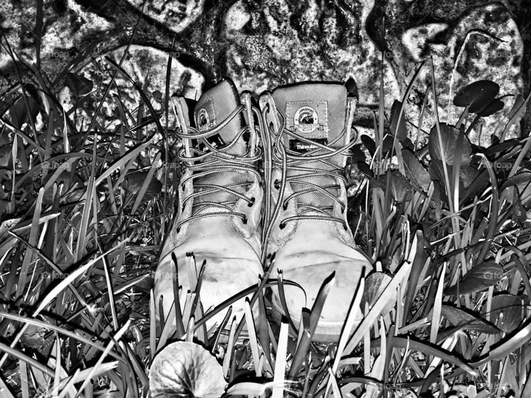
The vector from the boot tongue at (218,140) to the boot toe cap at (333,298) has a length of 10.8 inches.
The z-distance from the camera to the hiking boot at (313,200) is 32.7 inches.
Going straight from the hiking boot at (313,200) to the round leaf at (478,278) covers 8.9 inches.
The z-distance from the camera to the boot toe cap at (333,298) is 27.3 inches.
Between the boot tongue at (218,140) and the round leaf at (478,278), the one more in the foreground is the round leaf.
